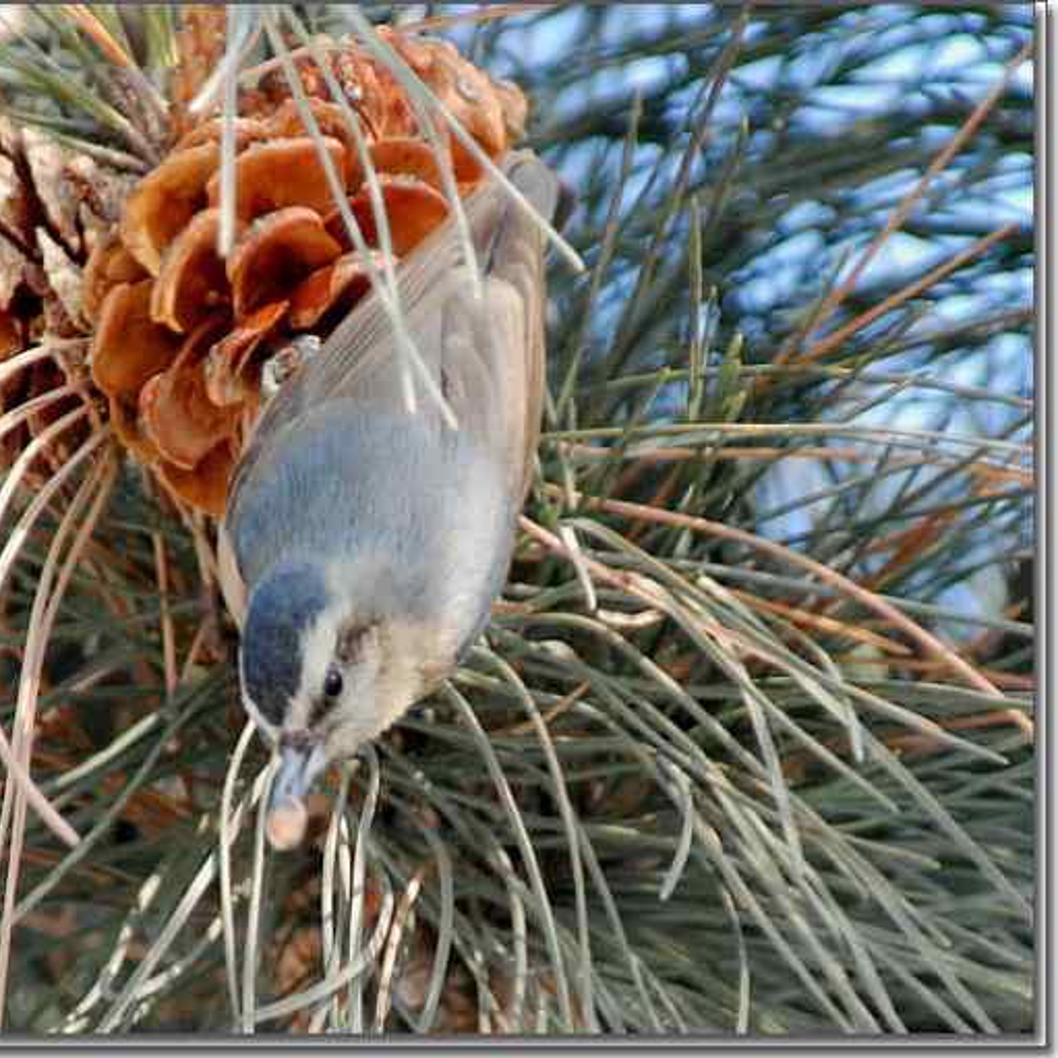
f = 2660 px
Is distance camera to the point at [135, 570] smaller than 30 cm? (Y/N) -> N
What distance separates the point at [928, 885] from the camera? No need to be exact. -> 41 cm.
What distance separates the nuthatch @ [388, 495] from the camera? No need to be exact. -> Around 41 cm.
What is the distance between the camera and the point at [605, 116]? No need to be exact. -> It's 48 cm away.
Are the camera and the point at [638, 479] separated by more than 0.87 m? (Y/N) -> N
